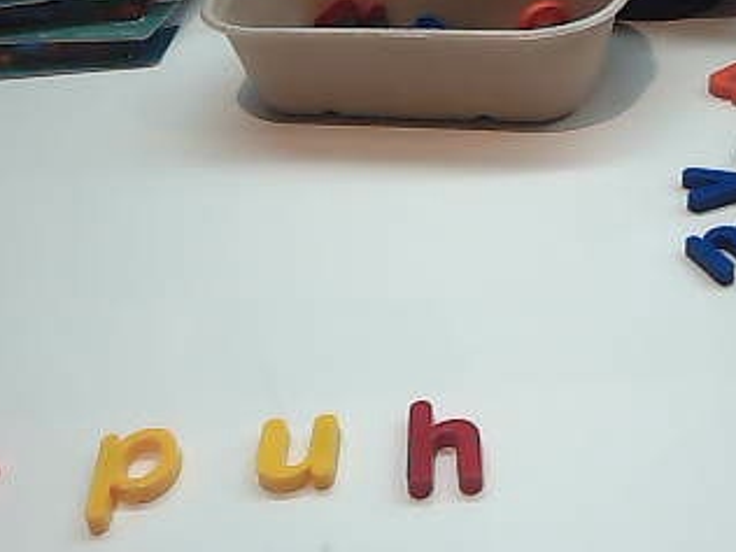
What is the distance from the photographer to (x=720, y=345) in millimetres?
314

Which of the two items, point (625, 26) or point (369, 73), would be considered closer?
point (369, 73)

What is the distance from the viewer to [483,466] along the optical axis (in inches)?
11.46

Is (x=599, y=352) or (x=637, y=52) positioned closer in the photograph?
(x=599, y=352)

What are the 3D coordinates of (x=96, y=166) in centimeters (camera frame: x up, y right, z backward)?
(4.7, -11.6, -46.5)

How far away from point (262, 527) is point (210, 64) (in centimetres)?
30.8

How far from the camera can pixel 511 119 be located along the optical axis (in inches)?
17.34

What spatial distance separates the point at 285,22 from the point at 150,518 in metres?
0.290

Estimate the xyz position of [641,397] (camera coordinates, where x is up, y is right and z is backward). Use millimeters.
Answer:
(-35, 79, -303)

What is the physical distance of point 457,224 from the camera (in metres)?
0.389

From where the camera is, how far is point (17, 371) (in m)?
0.359

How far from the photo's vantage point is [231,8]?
0.486m

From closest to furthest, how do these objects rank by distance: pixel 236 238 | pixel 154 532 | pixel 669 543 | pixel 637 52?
pixel 669 543 → pixel 154 532 → pixel 236 238 → pixel 637 52

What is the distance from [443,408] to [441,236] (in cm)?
8.9

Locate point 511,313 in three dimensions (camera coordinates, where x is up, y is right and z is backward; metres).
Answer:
(-0.012, 0.047, -0.342)

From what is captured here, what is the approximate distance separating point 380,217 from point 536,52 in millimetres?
89

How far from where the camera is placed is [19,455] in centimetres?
32.6

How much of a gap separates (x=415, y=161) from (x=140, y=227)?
0.111m

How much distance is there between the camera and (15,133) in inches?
19.79

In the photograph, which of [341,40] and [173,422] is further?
[341,40]

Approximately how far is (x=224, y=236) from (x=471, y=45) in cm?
12.1

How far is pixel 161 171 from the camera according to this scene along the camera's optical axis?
1.493 ft

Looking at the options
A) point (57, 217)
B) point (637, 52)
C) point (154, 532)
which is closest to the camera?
point (154, 532)
